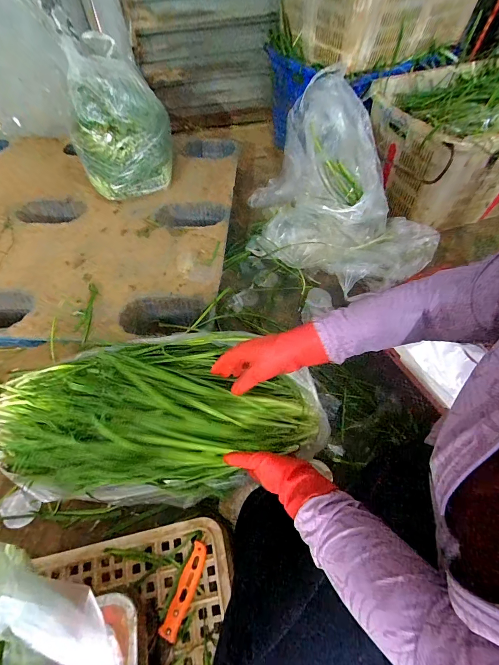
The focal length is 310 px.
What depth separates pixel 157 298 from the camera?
2.631 ft

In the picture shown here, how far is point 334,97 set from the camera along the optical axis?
840mm

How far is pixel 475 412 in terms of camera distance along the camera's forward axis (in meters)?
0.244

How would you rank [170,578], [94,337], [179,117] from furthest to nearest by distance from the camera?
[179,117] → [94,337] → [170,578]

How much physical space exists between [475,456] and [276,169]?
132.2 centimetres

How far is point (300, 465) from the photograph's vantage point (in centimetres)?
41.7

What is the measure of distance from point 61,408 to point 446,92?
4.669ft

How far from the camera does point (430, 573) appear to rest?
0.274 meters

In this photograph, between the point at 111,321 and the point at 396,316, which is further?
the point at 111,321

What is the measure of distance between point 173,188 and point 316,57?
59.5cm

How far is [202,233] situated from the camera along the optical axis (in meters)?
0.909

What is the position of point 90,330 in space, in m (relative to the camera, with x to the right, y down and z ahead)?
(-0.377, -0.004, 0.739)

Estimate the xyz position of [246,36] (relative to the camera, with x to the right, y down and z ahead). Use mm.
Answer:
(-11, -1155, 1213)

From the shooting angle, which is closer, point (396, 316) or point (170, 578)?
point (396, 316)

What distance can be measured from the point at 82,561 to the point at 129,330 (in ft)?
1.503

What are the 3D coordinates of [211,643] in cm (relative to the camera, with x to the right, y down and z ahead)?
(-5.2, 42.9, 42.8)

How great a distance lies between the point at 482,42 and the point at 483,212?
0.741 metres

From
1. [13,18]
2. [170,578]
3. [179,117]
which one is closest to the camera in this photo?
[170,578]

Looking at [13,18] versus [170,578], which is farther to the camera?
[13,18]

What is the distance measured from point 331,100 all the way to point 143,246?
0.655 meters

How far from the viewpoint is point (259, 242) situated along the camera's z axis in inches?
38.96

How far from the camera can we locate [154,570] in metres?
0.475

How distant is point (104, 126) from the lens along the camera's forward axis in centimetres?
81.4
